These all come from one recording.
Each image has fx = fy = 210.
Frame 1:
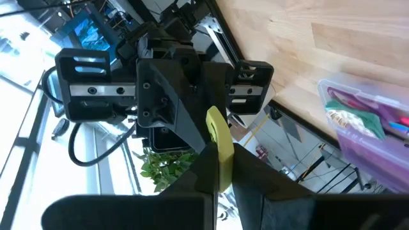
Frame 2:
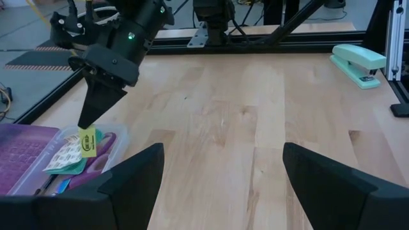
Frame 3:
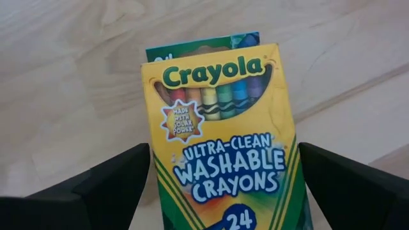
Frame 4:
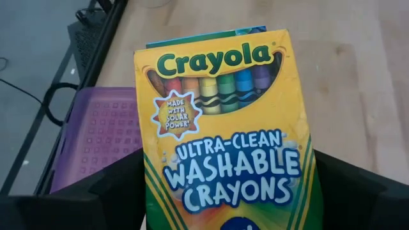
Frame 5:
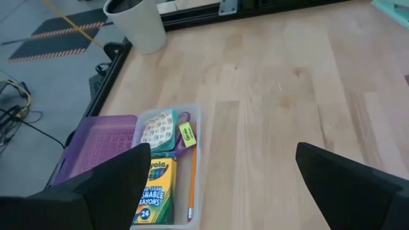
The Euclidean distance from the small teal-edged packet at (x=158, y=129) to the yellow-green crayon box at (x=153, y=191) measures 0.11 m.
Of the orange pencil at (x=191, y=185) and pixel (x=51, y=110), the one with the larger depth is pixel (x=51, y=110).
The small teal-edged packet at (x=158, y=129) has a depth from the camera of 0.39 m.
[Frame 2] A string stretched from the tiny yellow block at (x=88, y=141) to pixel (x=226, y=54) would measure 0.41 m.
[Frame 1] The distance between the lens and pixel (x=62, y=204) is 0.04 m.
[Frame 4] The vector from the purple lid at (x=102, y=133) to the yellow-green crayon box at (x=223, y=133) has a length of 0.34 m.
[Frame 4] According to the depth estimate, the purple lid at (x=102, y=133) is 0.37 m from the camera.
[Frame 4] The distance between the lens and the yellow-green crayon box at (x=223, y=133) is 0.08 m.
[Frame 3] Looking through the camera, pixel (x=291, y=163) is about 0.10 m away.
